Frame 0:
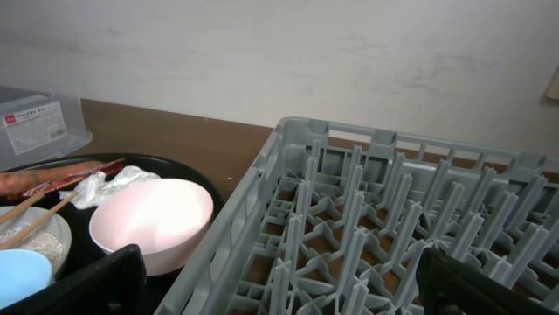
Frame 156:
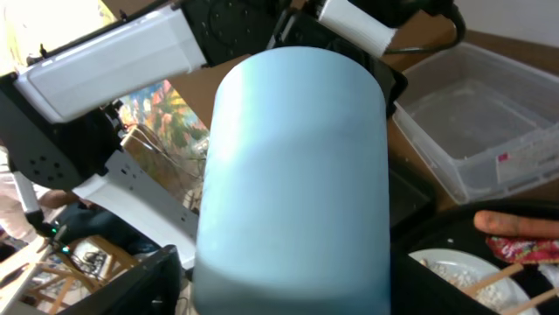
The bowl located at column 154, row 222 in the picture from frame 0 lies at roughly 34 cm from the camera.
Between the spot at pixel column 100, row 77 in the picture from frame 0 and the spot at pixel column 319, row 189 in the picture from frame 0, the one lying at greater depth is the spot at pixel column 100, row 77 in the picture from frame 0.
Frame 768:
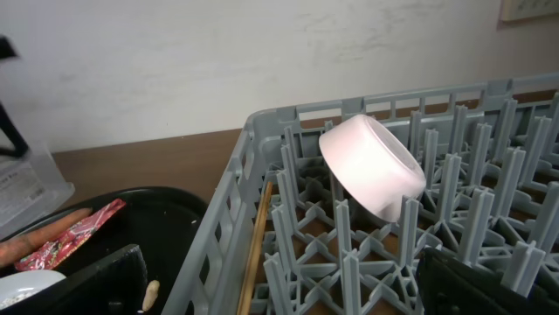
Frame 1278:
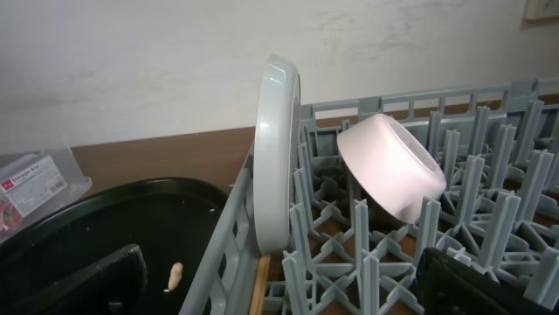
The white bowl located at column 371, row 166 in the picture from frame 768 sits 26 cm from the camera.
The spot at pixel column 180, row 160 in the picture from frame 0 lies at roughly 49 cm from the camera.
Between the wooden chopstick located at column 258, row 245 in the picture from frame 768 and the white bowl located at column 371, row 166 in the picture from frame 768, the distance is 14 cm.
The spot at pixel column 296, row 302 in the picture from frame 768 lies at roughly 24 cm from the camera.
